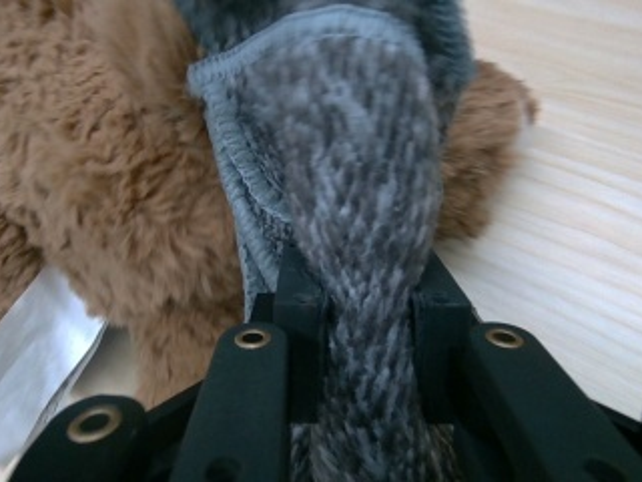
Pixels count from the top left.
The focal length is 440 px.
Determine whether the spot at pixel (554, 27) or the spot at pixel (354, 59) is closer to the camera.
the spot at pixel (354, 59)

Depth check: which is nearer the camera, the spot at pixel (89, 179) or the grey knit sock located at (364, 191)?
the grey knit sock located at (364, 191)

Distance of the spot at pixel (23, 424) from the lens? A rough figure will do.
175 millimeters

